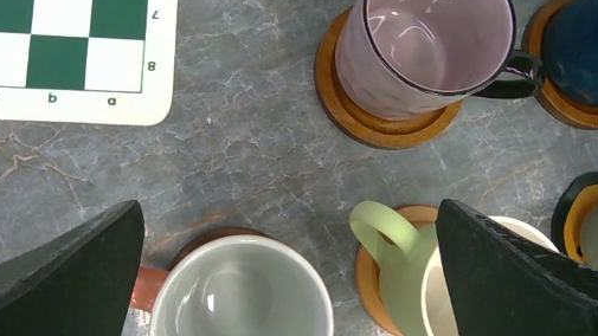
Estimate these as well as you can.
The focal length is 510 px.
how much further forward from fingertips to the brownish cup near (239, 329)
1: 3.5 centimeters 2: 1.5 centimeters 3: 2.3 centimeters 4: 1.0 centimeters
1
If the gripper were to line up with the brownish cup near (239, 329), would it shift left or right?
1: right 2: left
2
